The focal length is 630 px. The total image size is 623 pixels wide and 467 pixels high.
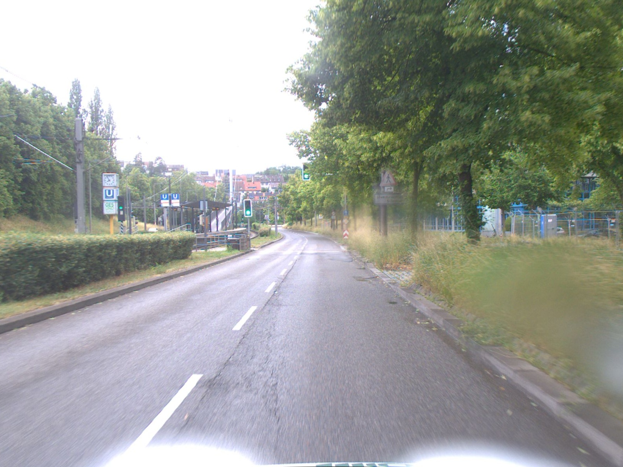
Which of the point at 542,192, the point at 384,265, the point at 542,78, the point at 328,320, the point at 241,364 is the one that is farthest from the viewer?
the point at 542,192

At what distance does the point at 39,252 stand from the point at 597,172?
27.9m

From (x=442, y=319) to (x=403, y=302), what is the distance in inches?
121

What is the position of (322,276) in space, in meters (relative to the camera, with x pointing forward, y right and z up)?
(20.95, 0.36, -1.37)

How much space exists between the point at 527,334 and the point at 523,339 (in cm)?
40

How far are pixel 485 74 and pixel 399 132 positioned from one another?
5663 millimetres

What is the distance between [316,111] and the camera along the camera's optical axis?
14.2 metres

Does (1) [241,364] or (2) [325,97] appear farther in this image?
(2) [325,97]

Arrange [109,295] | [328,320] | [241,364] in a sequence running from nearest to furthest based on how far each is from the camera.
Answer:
[241,364] < [328,320] < [109,295]

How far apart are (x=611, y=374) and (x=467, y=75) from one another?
8.80m

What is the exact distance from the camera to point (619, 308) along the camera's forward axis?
5058 millimetres

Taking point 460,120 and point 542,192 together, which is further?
point 542,192

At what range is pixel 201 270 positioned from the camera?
2411 cm

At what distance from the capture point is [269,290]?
52.7 feet

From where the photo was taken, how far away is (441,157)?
14886 mm

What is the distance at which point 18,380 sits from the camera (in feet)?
21.4

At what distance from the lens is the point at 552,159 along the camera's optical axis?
50.7 ft

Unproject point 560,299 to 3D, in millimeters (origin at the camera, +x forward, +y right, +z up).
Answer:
(6254, 2508, -637)

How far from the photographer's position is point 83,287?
16.5 m

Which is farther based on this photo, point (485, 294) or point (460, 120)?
point (460, 120)

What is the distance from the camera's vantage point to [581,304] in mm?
5329

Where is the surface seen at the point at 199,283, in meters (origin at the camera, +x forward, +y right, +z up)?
(18.52, -3.28, -1.38)

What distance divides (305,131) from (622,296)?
32.1 metres
